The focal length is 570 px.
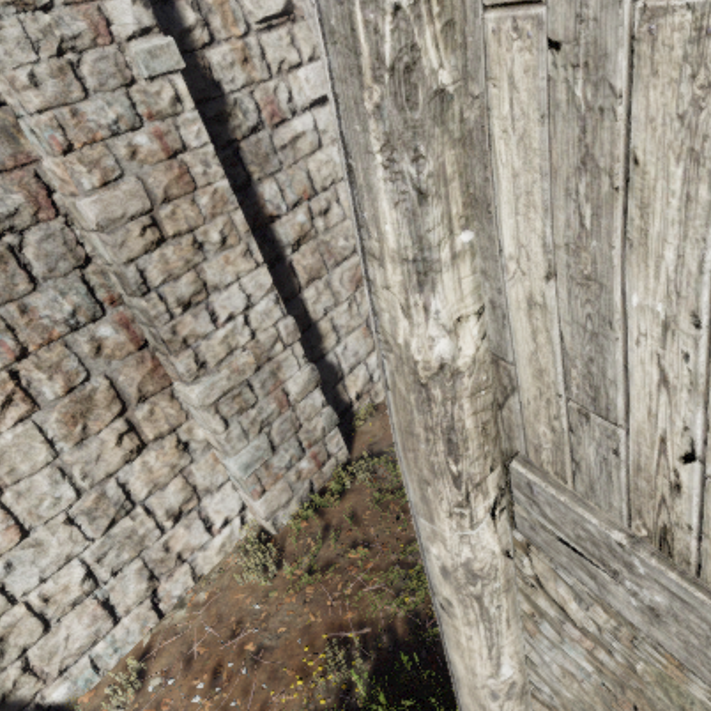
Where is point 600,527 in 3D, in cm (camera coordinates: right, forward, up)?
(88, 204, -60)

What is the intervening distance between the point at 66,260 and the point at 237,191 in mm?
1811

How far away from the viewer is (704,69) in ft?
3.36

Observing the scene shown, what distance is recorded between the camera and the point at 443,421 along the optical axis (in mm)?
2298

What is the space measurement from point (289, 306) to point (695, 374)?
5.72 m

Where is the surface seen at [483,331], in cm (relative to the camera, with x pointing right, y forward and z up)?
(50, 214, 10)

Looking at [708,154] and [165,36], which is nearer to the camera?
[708,154]

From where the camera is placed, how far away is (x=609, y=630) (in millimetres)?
2428

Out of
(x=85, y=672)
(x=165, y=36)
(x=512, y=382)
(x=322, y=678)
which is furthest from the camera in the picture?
(x=85, y=672)

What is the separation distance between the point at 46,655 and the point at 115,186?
169 inches

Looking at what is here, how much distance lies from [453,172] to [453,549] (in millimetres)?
1783

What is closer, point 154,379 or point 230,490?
point 154,379

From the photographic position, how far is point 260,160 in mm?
6153

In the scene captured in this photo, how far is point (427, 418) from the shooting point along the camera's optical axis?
7.57 ft

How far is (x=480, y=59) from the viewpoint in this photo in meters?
1.52

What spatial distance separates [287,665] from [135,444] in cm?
248

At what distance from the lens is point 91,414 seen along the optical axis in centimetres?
558

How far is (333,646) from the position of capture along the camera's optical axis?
18.2 ft

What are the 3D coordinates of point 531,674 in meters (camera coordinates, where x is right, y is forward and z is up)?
(1.02, 3.41, -1.79)

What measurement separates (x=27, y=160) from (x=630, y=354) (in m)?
4.92

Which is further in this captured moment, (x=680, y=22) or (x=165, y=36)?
(x=165, y=36)

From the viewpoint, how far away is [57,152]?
177 inches

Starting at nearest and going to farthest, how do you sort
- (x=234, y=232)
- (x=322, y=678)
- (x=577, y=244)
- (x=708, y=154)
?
(x=708, y=154)
(x=577, y=244)
(x=322, y=678)
(x=234, y=232)
